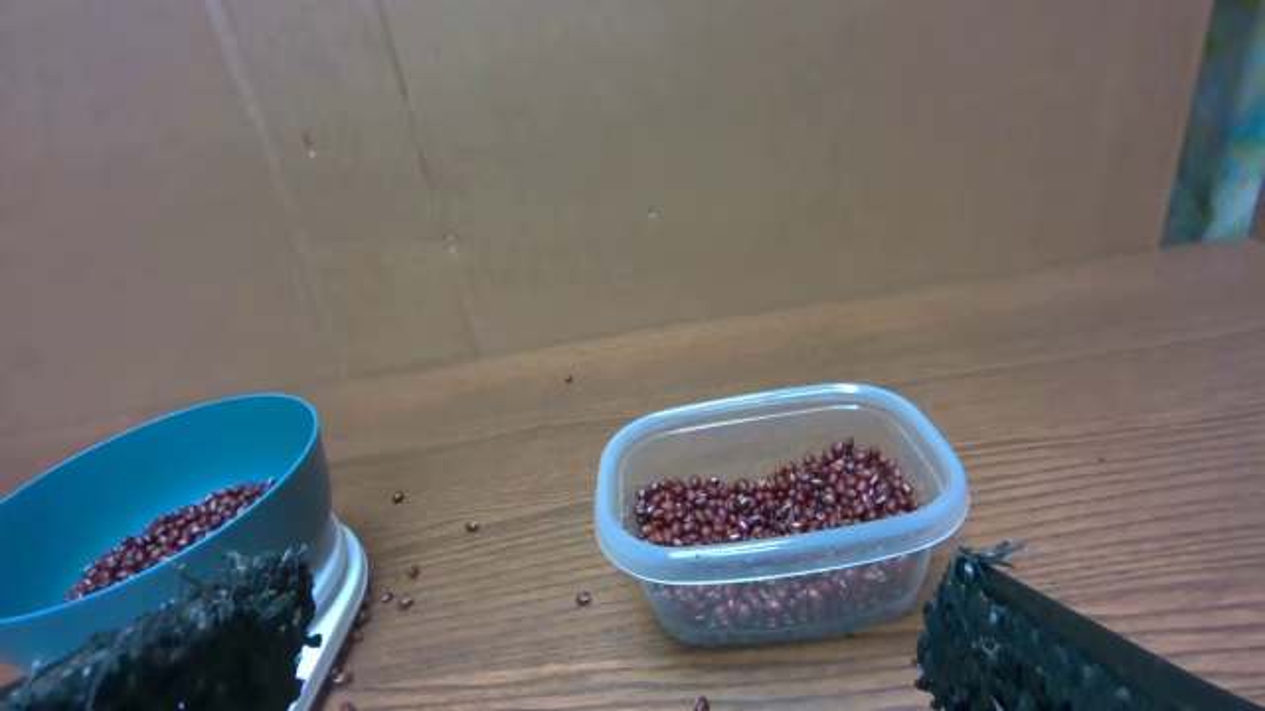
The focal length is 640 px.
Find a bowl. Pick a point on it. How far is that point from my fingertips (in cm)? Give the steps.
Where the fingertips would meet: at (625, 587), depth ~ 9.5 cm
Bowl: at (850, 571), depth ~ 26.0 cm
Ahead = object depth - fingertip depth = 26.0 - 9.5 = 16.5 cm
Right of the fingertips ~ 9.1 cm
Down from the fingertips ~ 5.4 cm
Distance = sqrt(ahead**2 + right**2 + down**2) = sqrt(16.5**2 + 9.1**2 + 5.4**2) = 19.6 cm
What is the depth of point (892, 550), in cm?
24.8
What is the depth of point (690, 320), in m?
0.635
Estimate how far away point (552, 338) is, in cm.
64.3
